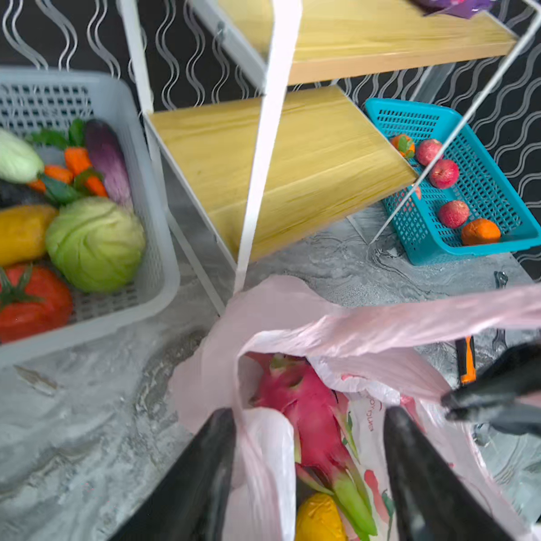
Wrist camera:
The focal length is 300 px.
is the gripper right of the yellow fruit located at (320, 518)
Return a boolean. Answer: False
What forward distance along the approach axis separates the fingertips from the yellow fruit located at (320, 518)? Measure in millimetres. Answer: Close to 92 mm.
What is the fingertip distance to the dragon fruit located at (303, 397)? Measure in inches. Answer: My estimate: 9.0 in.
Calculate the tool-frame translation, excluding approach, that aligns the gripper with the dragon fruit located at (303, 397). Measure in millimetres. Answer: Aligning the claw with the dragon fruit located at (303, 397) in the gripper's own frame takes 6 mm to the left and 172 mm down.
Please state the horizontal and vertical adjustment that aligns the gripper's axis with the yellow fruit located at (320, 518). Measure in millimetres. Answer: The gripper should go 10 mm to the right and 257 mm down.
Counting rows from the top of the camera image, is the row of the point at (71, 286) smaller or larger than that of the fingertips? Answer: The row number is smaller for the point at (71, 286).
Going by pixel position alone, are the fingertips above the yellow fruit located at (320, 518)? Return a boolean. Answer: True.
